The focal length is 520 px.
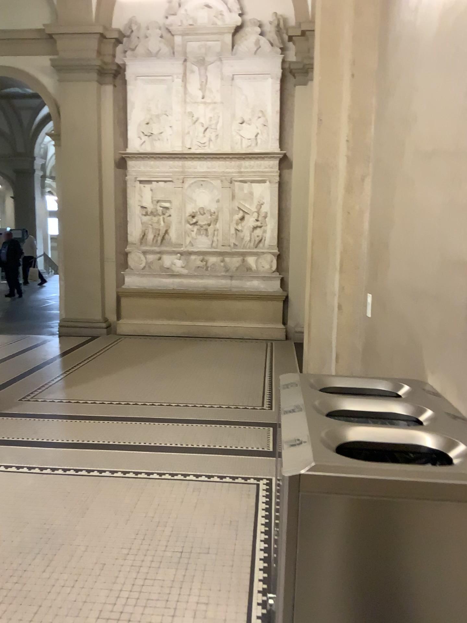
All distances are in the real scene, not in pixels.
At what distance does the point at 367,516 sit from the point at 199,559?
5.22 ft

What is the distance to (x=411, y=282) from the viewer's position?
2.29 m

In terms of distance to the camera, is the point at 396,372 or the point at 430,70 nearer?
the point at 430,70

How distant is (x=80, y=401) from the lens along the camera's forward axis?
4738 millimetres

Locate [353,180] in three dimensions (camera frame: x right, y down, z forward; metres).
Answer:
(0.77, -0.85, 3.38)

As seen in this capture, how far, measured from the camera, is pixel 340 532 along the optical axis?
1.20m

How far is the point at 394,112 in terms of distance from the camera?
2648mm

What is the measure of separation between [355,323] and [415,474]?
231cm

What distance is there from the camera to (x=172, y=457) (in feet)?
12.0

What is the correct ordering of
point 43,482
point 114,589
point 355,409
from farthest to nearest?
point 43,482 → point 114,589 → point 355,409

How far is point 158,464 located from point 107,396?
149cm

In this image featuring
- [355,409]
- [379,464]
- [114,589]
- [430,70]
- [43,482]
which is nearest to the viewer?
[379,464]

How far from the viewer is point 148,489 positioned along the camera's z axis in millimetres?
3230

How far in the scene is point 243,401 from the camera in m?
4.79

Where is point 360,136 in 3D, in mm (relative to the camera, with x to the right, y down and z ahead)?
(804, -1110, 3322)

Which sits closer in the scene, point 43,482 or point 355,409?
point 355,409

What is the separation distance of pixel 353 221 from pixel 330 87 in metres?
0.91

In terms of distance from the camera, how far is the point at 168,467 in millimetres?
3518

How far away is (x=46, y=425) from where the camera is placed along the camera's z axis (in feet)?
13.9

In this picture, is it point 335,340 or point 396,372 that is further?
point 335,340

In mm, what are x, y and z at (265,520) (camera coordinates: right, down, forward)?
(166, 1142, 2807)

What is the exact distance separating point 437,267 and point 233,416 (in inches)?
113

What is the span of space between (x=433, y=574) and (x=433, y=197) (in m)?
1.35
